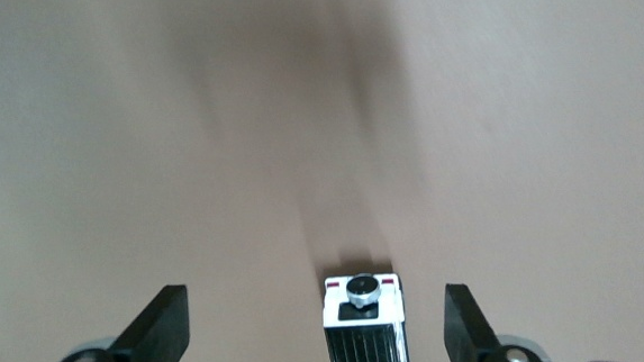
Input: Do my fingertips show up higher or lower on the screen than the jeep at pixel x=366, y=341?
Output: The fingertips are higher in the photo.
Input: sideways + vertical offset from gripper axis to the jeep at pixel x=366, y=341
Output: Aligning the claw with the jeep at pixel x=366, y=341 in the tool frame takes 23 millimetres right and 70 millimetres down.
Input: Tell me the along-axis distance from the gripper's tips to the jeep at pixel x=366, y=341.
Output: The fingertips would draw level with the jeep at pixel x=366, y=341 after a forward move of 85 millimetres.
